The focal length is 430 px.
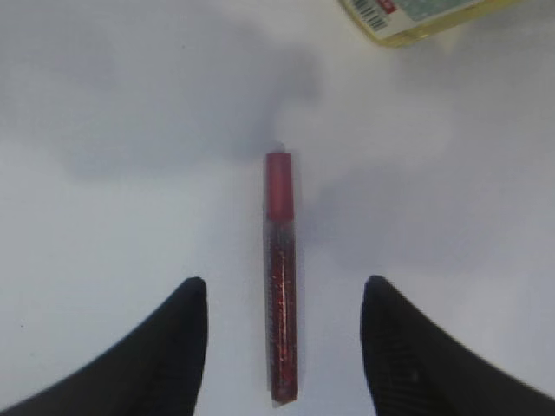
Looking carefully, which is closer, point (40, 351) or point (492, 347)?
point (40, 351)

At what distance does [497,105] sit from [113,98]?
0.198 m

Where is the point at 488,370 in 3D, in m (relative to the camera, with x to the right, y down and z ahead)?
(0.037, 0.031, 0.075)

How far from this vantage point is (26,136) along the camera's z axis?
7.24 inches

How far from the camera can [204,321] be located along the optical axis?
4.47 inches

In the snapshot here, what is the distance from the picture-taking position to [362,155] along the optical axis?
0.720ft

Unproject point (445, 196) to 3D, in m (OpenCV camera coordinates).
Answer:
(0.091, 0.001, 0.232)

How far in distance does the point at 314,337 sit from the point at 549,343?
15.0cm

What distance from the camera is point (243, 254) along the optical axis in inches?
8.26

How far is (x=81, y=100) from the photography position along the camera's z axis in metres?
0.187

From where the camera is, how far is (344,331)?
22.7 centimetres

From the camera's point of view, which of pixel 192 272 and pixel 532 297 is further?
pixel 532 297

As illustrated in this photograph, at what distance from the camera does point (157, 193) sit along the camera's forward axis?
198 mm

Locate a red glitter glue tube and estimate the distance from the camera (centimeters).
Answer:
[279, 277], 20.3 centimeters

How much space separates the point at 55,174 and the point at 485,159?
0.216 metres

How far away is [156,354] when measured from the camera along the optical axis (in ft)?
0.261

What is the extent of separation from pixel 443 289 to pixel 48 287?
0.654 feet

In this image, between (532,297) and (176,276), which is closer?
(176,276)

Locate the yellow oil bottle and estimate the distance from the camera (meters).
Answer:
[416,13], 0.178 meters
